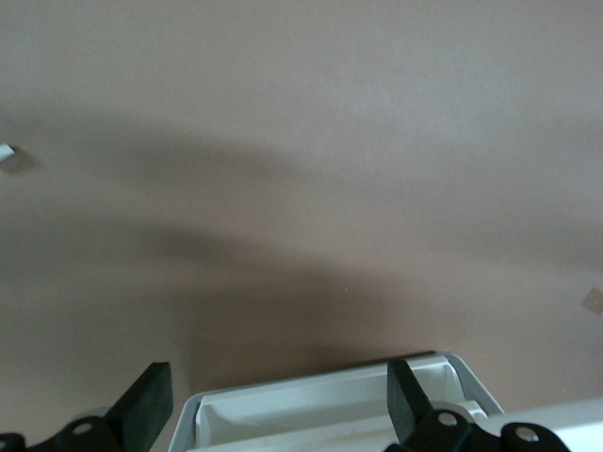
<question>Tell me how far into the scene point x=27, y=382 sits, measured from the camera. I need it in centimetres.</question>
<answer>35.4 centimetres</answer>
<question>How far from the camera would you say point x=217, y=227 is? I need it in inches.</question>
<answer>12.9 inches</answer>
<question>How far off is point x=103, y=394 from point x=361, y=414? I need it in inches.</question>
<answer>10.2 inches</answer>
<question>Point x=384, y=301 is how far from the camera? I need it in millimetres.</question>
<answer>364 millimetres</answer>
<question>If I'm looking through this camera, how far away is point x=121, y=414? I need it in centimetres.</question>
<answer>11.4 centimetres</answer>
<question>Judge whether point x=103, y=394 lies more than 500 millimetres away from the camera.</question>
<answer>nope</answer>
